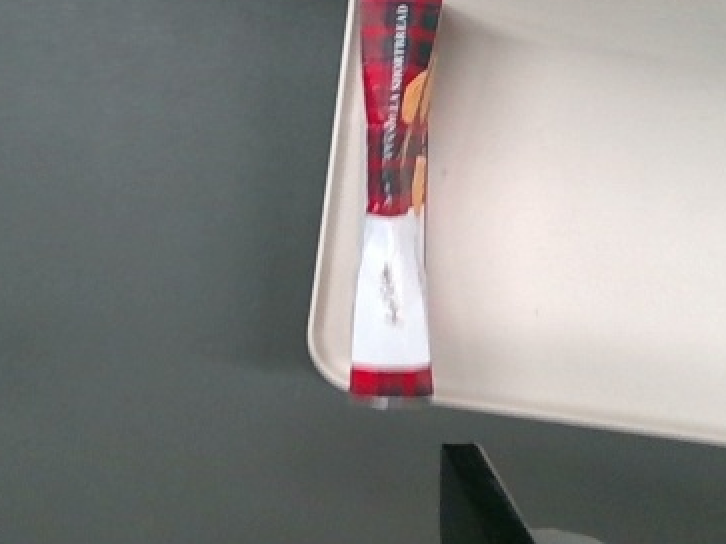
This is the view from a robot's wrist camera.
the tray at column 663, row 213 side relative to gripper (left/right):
right
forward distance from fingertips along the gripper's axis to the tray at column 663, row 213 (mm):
285
